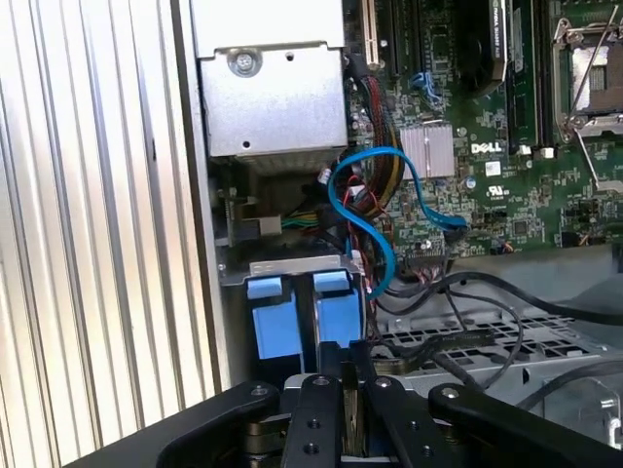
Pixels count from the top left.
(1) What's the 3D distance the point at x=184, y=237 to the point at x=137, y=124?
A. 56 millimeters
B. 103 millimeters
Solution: B.
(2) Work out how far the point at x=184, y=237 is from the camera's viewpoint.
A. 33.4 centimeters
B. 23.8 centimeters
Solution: A.
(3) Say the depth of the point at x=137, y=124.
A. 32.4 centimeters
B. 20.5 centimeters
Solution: A.
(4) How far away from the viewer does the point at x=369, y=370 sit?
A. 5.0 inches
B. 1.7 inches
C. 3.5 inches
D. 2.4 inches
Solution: A.
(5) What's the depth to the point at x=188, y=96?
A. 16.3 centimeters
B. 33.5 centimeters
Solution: A.
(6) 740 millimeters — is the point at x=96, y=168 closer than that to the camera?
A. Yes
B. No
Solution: A.
